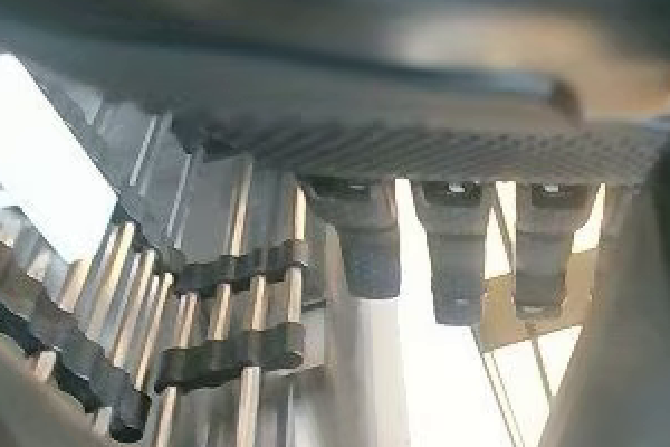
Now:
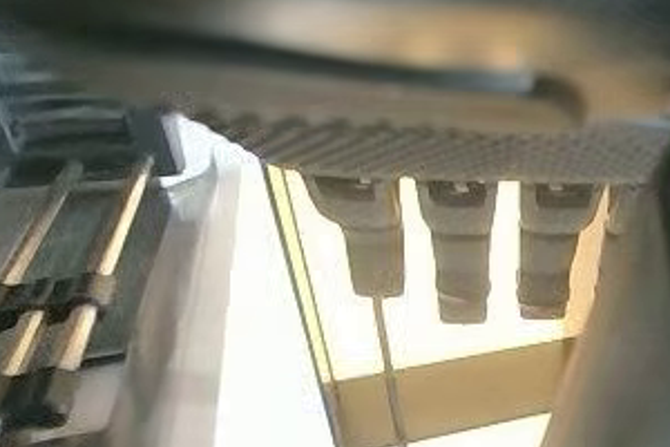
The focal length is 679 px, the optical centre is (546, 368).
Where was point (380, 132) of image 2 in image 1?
on the gripper
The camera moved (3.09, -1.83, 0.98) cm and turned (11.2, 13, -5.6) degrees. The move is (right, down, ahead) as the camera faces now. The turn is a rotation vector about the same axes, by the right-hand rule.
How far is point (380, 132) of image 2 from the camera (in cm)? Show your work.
Same point in image 1: it moves with the camera, so can't triangulate
Depth ≈ 7.7 cm
